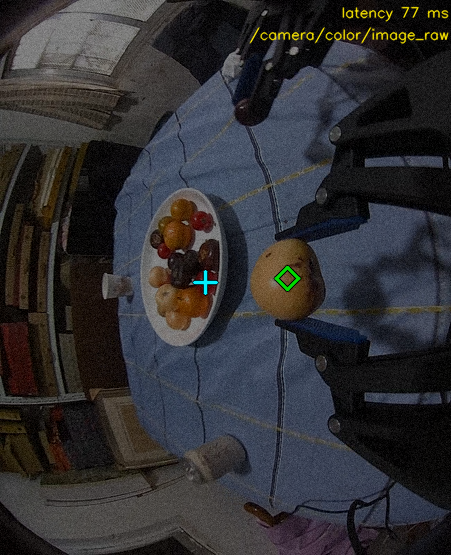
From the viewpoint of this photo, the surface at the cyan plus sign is 10.9 inches away.
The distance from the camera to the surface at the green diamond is 3.6 inches.
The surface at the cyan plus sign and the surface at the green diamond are 7.6 inches apart.
